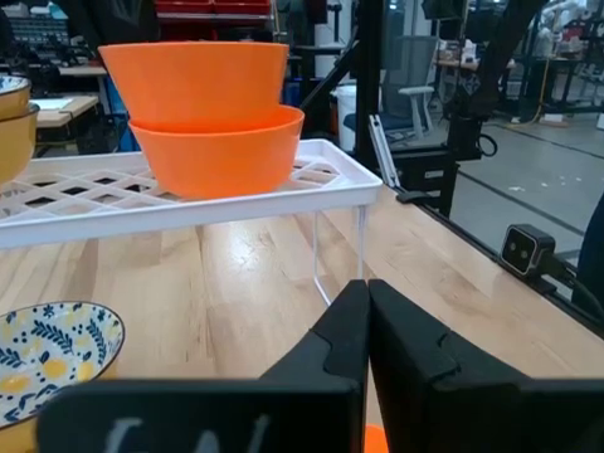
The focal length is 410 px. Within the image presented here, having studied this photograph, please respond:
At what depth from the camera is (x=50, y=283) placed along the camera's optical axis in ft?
1.49

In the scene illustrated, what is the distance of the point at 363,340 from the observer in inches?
2.79

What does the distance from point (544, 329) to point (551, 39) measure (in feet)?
14.14

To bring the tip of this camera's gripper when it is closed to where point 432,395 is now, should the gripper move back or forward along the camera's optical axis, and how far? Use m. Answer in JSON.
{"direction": "back", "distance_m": 0.051}

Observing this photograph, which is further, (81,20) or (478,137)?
(478,137)

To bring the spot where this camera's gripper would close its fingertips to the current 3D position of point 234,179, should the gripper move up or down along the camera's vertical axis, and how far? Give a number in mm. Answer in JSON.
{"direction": "up", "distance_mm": 49}

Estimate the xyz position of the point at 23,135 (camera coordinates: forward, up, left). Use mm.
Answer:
(256, 55, 166)

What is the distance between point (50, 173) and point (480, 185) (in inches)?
105.87

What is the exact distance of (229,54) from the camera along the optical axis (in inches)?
8.77

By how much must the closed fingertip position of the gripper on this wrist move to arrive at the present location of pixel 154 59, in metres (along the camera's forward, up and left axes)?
(0.116, 0.109, 0.097)

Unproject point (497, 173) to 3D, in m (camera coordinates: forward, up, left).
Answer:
(2.869, 0.390, -1.430)

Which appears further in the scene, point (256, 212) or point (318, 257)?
point (318, 257)

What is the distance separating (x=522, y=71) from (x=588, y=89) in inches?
29.10

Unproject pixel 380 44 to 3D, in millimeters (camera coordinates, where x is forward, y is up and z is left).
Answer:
(735, 332, -144)

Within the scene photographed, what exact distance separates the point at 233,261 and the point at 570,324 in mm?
360

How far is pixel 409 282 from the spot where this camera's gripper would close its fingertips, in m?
0.34

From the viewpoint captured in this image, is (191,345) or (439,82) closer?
(191,345)

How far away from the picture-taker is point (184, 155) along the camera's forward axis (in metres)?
0.24

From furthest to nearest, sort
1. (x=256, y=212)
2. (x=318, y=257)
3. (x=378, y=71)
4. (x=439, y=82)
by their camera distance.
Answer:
(x=439, y=82)
(x=378, y=71)
(x=318, y=257)
(x=256, y=212)

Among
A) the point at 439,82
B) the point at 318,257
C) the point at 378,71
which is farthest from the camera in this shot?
the point at 439,82

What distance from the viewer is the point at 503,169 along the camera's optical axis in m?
2.96

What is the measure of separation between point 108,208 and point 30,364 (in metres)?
0.15

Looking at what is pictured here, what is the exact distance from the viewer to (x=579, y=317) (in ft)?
1.23

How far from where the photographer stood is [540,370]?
1.007 ft

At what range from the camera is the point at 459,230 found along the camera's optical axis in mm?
550

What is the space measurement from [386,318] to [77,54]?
4144 millimetres

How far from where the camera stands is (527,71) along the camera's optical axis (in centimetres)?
374.9
